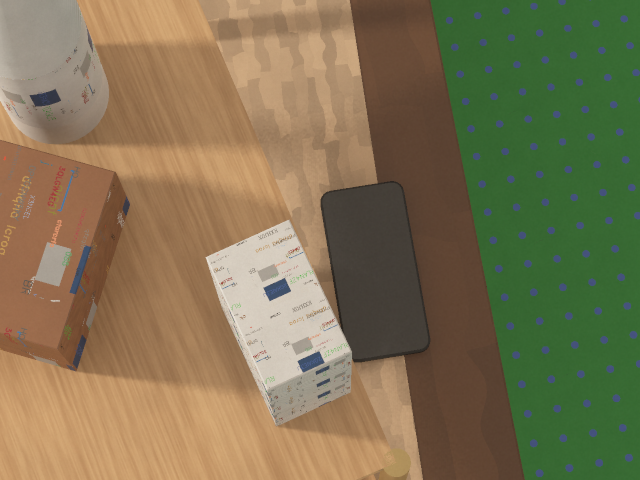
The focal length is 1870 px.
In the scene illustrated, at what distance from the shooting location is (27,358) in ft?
4.332

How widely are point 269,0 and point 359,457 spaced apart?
56.7 cm

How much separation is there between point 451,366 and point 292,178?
22.2cm

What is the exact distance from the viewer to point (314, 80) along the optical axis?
5.595 ft

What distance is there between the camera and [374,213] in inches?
65.65

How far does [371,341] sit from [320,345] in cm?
49.3

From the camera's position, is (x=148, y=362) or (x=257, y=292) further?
(x=148, y=362)

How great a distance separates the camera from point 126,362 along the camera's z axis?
4.327 feet

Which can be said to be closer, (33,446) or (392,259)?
(33,446)

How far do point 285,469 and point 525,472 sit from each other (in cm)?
105.7

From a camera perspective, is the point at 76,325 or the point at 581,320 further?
the point at 581,320

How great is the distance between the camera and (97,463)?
1303 mm

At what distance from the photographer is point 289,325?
3.785 feet

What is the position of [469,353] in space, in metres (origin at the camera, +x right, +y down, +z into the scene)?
(0.132, 0.100, 1.647)

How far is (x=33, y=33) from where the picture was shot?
116.1 centimetres

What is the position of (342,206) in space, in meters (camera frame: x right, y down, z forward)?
(0.020, -0.030, 1.669)

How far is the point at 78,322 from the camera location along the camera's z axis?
1.275 metres
